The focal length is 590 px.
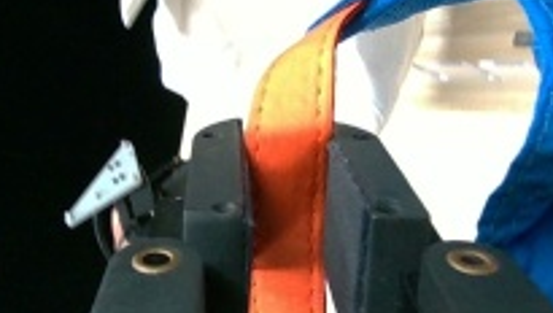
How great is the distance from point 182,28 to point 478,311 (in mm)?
236

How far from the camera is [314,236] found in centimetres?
10.5

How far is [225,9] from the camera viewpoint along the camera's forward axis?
0.925 feet

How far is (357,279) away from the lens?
8.1 centimetres

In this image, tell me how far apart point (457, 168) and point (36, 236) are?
3.322 ft

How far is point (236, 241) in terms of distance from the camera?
0.252 feet

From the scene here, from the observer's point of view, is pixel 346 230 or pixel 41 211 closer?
pixel 346 230

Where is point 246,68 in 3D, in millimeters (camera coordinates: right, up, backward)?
(-16, 45, -298)

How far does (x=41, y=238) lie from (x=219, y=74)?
1.054 m

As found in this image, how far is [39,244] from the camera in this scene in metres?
1.212

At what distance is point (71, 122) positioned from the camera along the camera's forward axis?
1.223m

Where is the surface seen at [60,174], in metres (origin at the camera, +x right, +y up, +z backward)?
(-0.463, -0.037, -1.224)

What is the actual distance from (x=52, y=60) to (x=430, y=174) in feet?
3.134

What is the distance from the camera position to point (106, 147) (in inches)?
50.39

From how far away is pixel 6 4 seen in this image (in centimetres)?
110.6

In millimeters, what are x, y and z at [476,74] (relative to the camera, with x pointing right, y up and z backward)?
(142, 60, -431)

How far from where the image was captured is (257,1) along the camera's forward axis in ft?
0.919

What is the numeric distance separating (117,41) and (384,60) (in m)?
1.076

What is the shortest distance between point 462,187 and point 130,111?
3.273 feet

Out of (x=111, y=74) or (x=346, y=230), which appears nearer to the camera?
(x=346, y=230)
